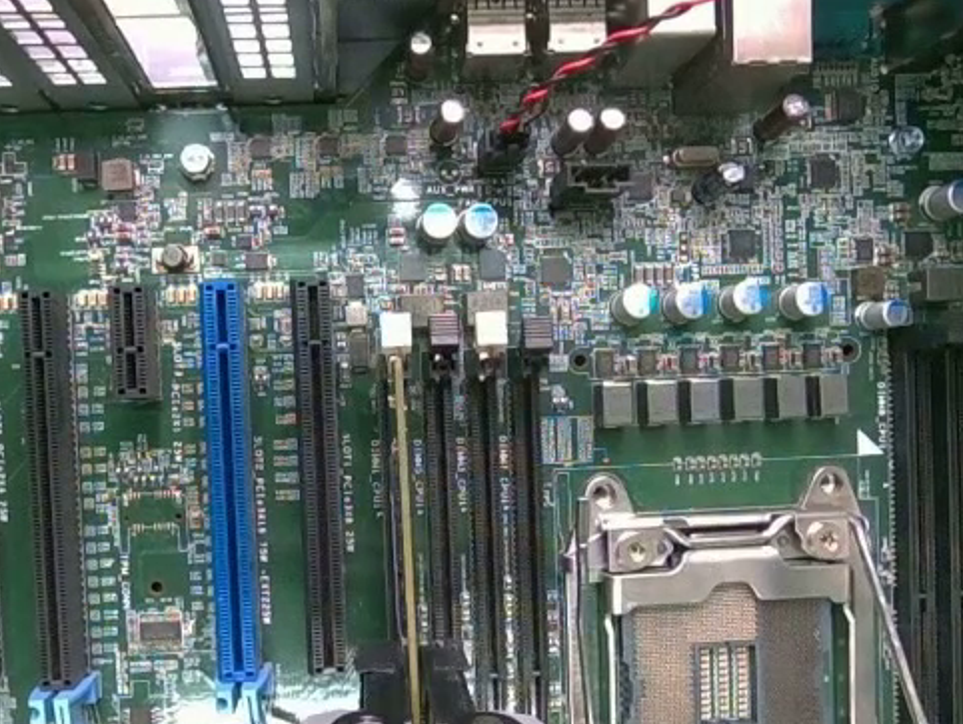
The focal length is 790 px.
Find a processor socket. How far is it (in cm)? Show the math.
Pixel: (722, 661)
Edges: (584, 649), (876, 639)
Apparent size = √((876 − 584)² + (649 − 639)²) = 292 px
Actual size ≈ 7.2 cm
Distance from the camera = focal length × actual size ÷ apparent size = 790 × 7.2 ÷ 292 = 19.5 cm
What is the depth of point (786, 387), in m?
0.185
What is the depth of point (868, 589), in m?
0.189
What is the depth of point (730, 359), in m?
0.189
